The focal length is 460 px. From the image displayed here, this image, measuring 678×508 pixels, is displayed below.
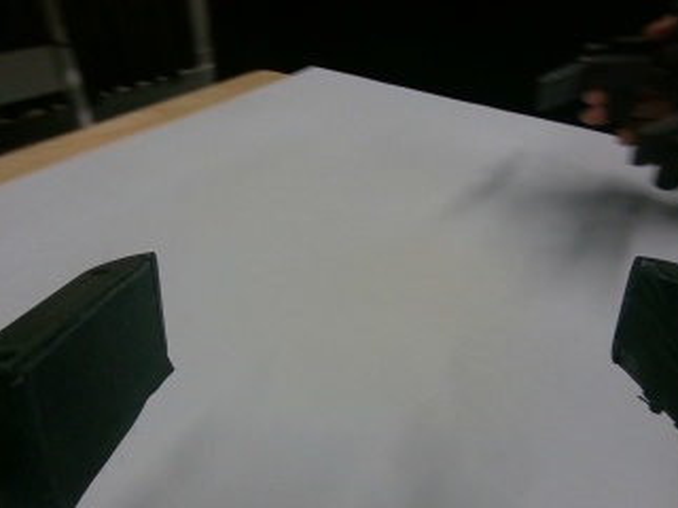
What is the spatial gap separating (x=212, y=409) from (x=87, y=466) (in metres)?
0.169

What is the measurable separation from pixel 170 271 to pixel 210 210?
0.255ft

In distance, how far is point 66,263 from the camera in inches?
12.20

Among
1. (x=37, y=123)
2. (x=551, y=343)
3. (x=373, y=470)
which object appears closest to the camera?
(x=373, y=470)

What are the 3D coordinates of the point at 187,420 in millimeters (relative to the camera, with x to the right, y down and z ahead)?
(-73, 81, 223)

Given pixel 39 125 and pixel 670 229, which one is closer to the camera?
pixel 670 229

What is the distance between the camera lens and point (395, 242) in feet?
1.144

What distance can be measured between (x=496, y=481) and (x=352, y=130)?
395 mm

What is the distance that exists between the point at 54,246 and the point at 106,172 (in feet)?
0.360

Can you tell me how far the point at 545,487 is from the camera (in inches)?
8.05

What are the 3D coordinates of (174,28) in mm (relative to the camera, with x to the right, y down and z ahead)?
(-751, -1033, 2103)

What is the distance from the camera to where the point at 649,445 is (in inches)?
8.80

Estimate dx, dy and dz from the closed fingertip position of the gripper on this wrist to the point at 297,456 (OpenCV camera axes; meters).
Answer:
(-0.030, 0.086, 0.098)

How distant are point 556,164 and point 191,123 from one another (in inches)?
15.24

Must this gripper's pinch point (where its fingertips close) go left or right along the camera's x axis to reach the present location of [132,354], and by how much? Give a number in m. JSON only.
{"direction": "left", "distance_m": 0.046}

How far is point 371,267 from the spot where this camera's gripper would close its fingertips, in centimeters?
21.0

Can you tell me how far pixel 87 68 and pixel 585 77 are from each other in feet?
6.837

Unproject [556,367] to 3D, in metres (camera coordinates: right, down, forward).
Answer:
(0.124, 0.065, 0.260)

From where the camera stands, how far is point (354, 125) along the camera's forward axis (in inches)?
20.51

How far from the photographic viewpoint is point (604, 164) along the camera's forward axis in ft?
1.542

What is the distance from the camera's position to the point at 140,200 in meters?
0.376

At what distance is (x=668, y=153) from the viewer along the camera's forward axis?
0.910ft

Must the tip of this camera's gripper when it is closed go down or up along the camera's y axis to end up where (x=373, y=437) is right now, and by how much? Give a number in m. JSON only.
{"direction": "down", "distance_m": 0.081}

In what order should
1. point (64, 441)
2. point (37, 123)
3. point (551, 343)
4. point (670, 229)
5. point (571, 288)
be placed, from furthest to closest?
1. point (37, 123)
2. point (670, 229)
3. point (571, 288)
4. point (551, 343)
5. point (64, 441)

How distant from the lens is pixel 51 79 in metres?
1.428

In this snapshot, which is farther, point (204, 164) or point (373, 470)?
point (204, 164)

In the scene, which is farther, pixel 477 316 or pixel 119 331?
pixel 477 316
